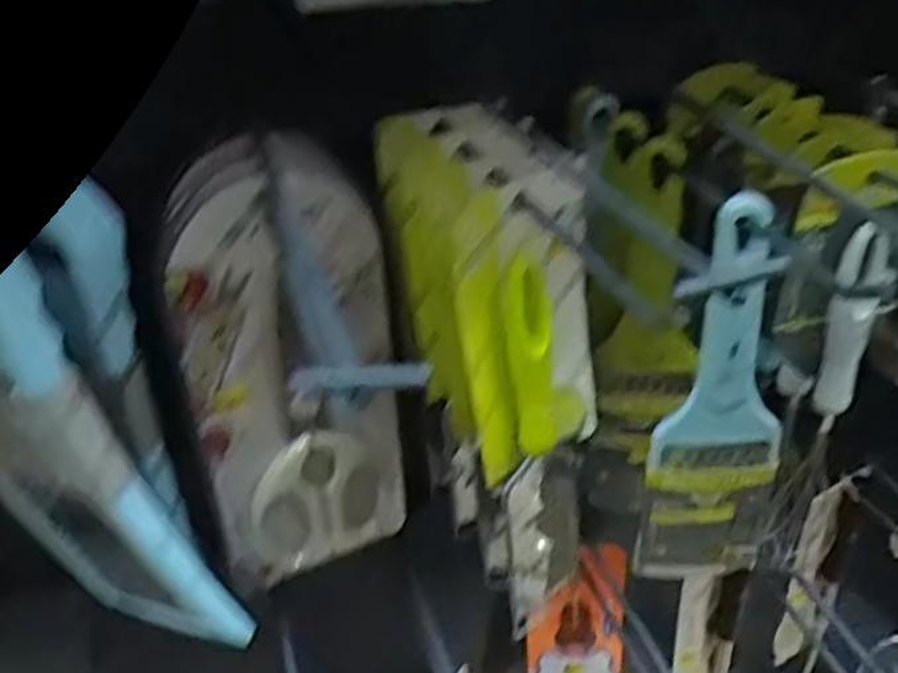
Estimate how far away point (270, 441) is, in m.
0.513
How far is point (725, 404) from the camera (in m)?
0.487
